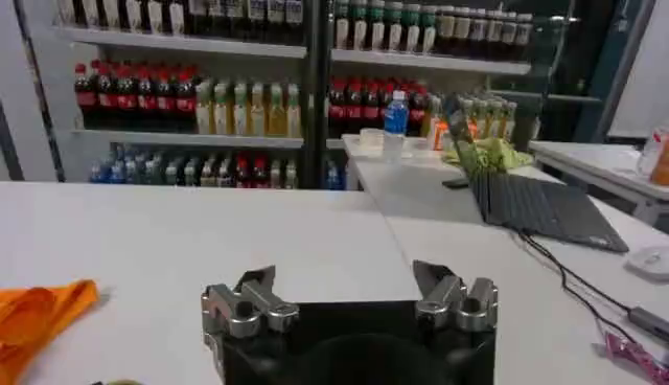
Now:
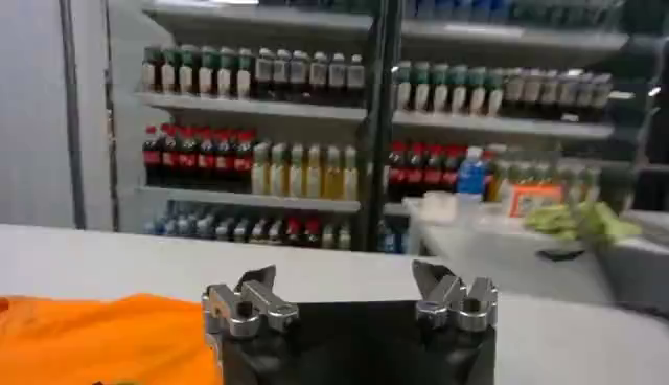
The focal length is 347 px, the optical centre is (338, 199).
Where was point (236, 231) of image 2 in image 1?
[186, 171]
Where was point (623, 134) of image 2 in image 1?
[538, 71]
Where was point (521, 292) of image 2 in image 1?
[419, 215]
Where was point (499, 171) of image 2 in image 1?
[431, 106]
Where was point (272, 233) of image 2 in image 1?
[222, 171]
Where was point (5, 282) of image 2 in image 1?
out of view
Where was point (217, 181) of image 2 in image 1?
[161, 122]
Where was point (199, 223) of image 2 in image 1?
[147, 164]
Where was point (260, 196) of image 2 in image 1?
[206, 135]
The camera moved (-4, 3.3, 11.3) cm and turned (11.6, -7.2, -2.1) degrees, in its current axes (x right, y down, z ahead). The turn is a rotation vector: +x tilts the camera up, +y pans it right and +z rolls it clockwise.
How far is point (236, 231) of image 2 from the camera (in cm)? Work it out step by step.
Match in image 1: (186, 171)
Lens distortion: small
Corrected for the turn = (186, 171) rotated by (-11.6, 7.2, 2.1) degrees = (235, 237)
Shift in y = 237 − 231 = 6 px, too small to triangulate
Depth by eye ≈ 140.0 cm
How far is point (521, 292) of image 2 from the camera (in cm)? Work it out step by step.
Match in image 1: (419, 215)
Lens distortion: small
Corrected for the turn = (419, 215) rotated by (-11.6, 7.2, 2.1) degrees = (468, 293)
Shift in x = 468 − 521 = -53 px
Pixels from centre = 468 − 338 = 130 px
Depth = (focal length × move right − pixels from centre × move ahead) ÷ shift = (347 × (-4) − 130 × 11.3) ÷ (-53) = (-1388 − 1469) ÷ (-53) = -2857 ÷ (-53) = 53.9 cm
